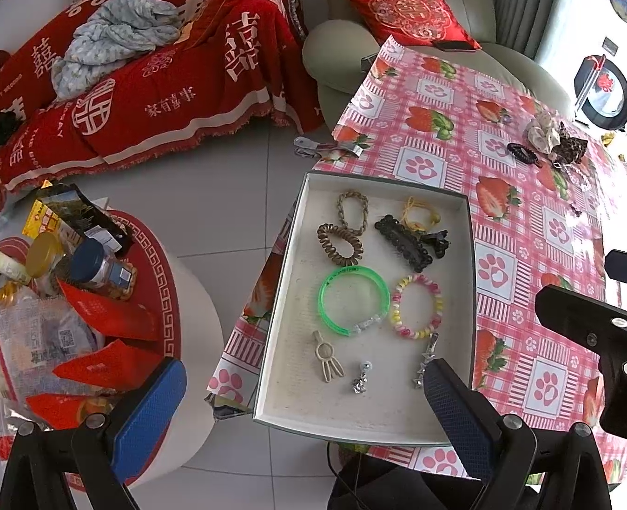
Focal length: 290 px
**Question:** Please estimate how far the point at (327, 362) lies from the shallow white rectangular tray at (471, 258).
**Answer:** 20.0 cm

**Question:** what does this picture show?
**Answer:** a living space seen from above, with a white tray of bracelets, hair ties and little accessories on a pink patterned tablecloth.

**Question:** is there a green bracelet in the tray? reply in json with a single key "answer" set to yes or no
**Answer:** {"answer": "yes"}

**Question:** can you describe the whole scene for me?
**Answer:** a shallow white tray holding bracelets, hair ties and small charms sits on a table with a pink strawberry and paw print cloth. to the left there's a round table with jars and red packets, and behind it a seat draped in a red patterned cover. black gripper parts with blue pads show at the bottom and right edges.

